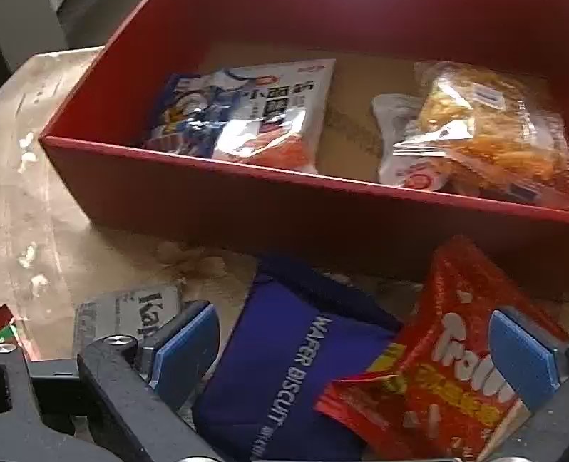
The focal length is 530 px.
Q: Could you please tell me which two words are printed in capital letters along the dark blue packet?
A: WAFER BISCUIT
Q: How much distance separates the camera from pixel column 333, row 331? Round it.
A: Approx. 21 cm
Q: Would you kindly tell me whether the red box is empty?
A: No, it holds some packets.
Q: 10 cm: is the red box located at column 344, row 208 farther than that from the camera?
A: Yes
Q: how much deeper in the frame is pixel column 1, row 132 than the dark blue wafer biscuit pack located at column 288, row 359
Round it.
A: Approx. 13 cm
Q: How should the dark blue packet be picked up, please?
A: Grip it gently so that the contents don't get crushed.
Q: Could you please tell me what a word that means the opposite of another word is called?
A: It is called an antonym.
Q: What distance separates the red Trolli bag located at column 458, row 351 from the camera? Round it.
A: Approx. 20 cm
